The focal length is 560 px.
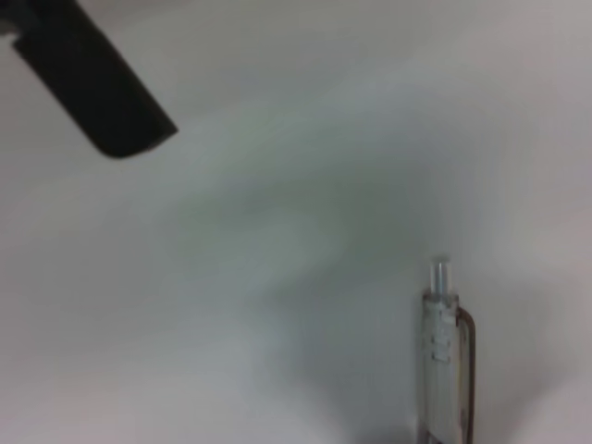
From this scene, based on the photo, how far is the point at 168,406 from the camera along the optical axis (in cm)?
18.8

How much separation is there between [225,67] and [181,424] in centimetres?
11.9

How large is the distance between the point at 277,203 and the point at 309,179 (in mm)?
13

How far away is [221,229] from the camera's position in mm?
184

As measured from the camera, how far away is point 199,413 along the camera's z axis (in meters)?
0.19

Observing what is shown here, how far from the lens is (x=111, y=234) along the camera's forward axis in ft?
0.61

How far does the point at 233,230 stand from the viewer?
18.4 cm

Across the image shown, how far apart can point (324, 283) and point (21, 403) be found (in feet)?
0.36

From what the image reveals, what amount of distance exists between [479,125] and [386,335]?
0.07 m

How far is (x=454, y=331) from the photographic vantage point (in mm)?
184

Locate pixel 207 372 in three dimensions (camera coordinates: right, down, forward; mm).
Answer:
(-31, 50, 187)

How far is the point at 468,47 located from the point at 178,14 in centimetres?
9.3

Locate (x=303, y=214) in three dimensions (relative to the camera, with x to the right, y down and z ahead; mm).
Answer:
(1, -3, 183)

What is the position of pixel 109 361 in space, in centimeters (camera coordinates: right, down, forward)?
(-6.4, 4.6, 18.8)

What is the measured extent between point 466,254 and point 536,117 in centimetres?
4.9

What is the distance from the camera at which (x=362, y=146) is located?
181mm

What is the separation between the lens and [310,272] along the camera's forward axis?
0.605ft

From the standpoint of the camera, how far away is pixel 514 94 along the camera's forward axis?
0.588 feet
